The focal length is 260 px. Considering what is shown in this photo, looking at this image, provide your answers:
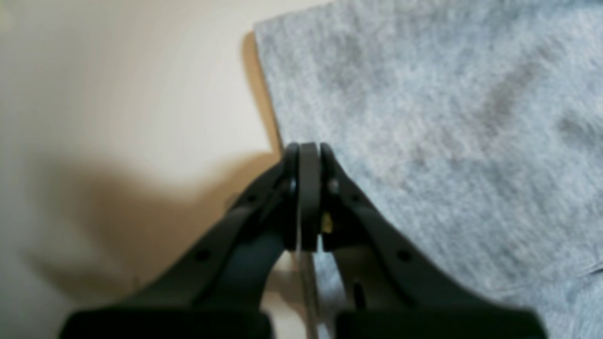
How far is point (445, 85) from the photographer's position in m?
0.127

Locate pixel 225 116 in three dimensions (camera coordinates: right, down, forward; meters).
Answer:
(-0.046, -0.032, 0.145)

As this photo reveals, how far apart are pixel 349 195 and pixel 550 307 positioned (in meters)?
0.122

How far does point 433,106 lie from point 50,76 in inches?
9.36

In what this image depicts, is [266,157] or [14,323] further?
[14,323]

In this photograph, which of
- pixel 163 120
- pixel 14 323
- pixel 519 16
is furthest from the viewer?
pixel 14 323

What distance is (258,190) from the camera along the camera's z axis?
0.301ft

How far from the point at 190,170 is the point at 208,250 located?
0.340 ft

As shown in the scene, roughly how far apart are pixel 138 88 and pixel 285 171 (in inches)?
4.65

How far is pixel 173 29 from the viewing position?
0.142 meters

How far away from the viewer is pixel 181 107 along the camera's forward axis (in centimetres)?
15.0

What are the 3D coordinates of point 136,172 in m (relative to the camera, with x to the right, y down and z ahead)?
(-0.111, 0.000, 0.166)

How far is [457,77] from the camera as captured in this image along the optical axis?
0.125 meters

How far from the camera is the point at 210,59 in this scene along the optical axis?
14.1 cm

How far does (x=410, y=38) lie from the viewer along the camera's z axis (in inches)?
4.76

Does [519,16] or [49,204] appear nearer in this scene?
[519,16]

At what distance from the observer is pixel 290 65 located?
0.440 ft

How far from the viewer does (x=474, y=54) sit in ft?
0.396

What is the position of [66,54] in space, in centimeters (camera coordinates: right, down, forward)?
(-15.3, -7.5, 16.0)

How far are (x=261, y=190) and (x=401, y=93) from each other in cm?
8.8

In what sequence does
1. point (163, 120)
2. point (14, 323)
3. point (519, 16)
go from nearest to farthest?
point (519, 16), point (163, 120), point (14, 323)

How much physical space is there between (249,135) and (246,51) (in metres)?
0.045

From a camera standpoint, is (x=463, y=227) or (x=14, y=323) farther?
(x=14, y=323)
